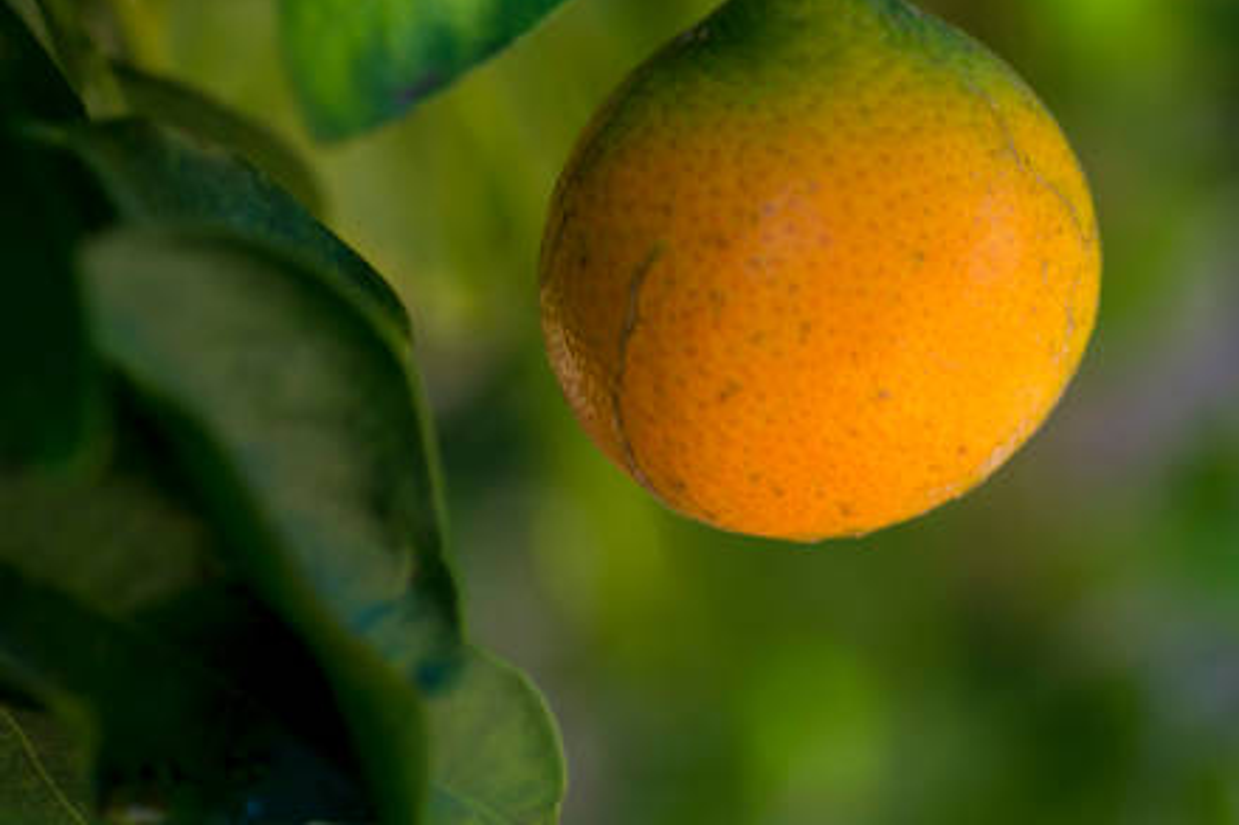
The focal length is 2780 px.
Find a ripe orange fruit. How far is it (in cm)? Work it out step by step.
Location: (818, 263)
Edges: (620, 465), (1009, 71)
Size in pixels = √((1009 - 620)² + (465 - 71)²) = 554 px
True size ≈ 6.6 cm
Distance from the camera = focal length × true size / size in pixels = 2780 × 6.6 / 554 = 33.1 cm
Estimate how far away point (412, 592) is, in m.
0.288
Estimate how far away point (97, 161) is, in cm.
28.2
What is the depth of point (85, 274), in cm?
26.7
